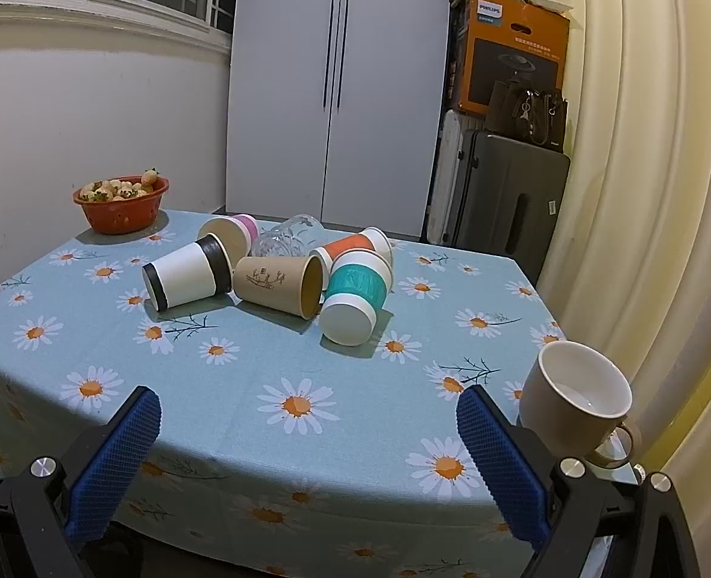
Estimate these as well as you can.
Q: Estimate depth: the spot at column 557, row 412. Reply in plain English.
A: Somewhere near 24.4 centimeters.
Q: In this picture, how far from the camera is the spot at column 353, row 301? Reply in plain English.
A: I'd say 35.3 centimeters.
Q: Would you say the spot at column 484, row 81 is behind the spot at column 330, row 207, depth-wise, from the camera's view?
A: No.
